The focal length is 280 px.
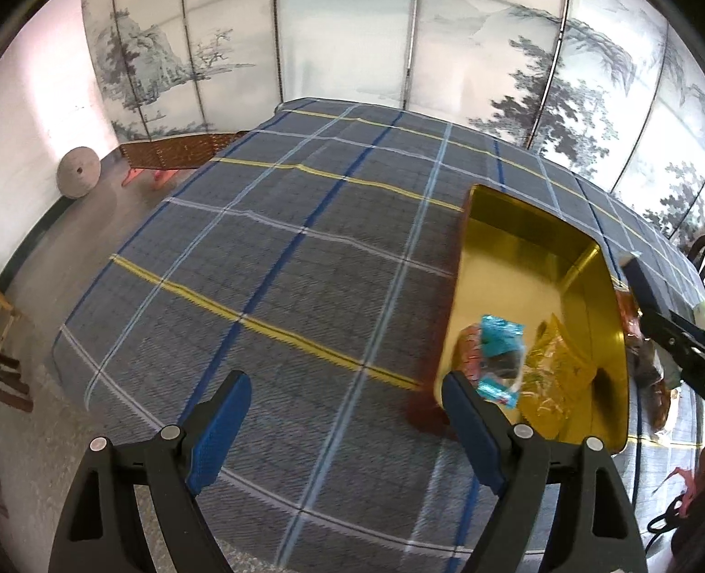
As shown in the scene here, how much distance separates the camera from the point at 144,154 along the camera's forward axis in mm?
1345

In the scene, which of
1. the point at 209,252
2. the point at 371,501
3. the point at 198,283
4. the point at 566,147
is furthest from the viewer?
the point at 566,147

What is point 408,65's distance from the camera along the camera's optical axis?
29.96 inches

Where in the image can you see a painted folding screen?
[348, 47]

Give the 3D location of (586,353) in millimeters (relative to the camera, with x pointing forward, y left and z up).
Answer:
(198, -229, -62)

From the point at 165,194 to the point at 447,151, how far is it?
1698 mm

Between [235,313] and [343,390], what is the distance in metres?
0.11

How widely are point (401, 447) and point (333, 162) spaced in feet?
1.12

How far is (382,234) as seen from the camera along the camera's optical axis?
0.27 m

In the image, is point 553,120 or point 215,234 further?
point 553,120

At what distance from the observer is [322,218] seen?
28.4cm

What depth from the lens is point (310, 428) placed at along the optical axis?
0.16m

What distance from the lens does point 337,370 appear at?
190 mm

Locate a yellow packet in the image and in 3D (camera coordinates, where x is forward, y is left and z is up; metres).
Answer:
(556,372), at (0.170, -0.160, -0.065)

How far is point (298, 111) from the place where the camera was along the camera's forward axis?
49.6 centimetres

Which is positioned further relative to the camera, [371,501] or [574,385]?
[574,385]

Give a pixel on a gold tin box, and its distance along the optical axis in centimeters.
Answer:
(522, 266), 25.8 centimeters

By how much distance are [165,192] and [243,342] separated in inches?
70.02

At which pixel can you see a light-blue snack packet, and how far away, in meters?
[501,337], 0.152 meters

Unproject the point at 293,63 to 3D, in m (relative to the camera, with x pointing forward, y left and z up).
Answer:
(0.817, 0.220, 0.865)

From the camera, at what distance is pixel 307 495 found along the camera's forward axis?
13.7 centimetres
